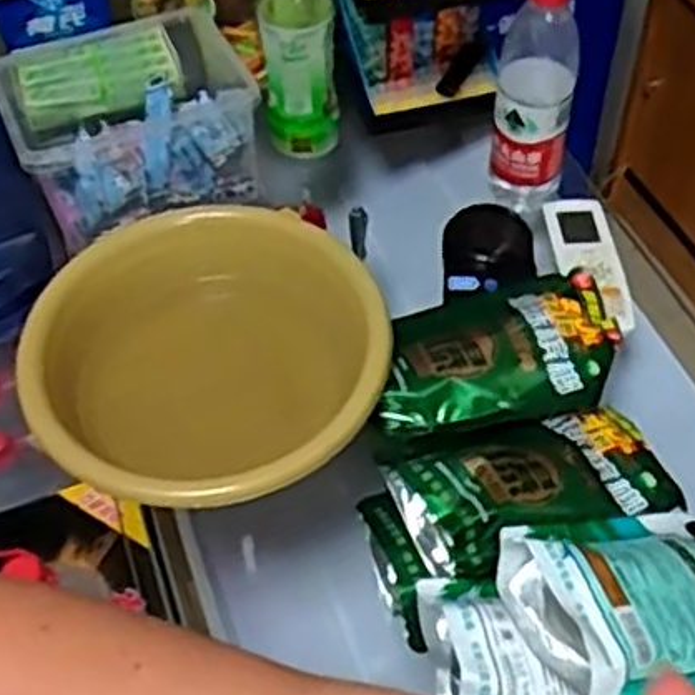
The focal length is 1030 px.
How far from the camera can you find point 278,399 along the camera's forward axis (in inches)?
35.66

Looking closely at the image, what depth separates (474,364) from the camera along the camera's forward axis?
0.737m

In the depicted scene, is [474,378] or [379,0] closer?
[474,378]

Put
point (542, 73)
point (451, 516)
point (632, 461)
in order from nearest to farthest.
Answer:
point (451, 516), point (632, 461), point (542, 73)

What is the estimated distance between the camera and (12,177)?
106.1 cm

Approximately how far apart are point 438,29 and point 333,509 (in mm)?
477

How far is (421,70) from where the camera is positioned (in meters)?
1.033

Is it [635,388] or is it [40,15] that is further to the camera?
[40,15]

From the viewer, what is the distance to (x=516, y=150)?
0.856 meters

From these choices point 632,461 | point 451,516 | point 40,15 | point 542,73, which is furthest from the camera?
point 40,15

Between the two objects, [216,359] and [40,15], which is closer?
[216,359]

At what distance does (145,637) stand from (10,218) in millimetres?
895

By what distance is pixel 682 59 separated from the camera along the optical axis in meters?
1.824

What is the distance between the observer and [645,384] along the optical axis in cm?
82.7

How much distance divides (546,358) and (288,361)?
24.1 cm

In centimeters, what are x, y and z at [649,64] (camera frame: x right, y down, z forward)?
(56.0, -52.7, 185.9)

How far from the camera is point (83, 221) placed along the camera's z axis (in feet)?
2.903

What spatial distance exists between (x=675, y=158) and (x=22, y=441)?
1307mm

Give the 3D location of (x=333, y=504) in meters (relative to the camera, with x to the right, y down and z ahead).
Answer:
(-0.013, 0.145, 0.965)

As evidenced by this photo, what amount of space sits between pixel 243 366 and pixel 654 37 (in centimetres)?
129.6

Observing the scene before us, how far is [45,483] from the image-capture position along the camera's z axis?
1189 millimetres

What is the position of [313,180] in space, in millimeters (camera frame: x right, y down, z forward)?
(-36, -179, 1087)

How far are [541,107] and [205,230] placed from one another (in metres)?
0.292
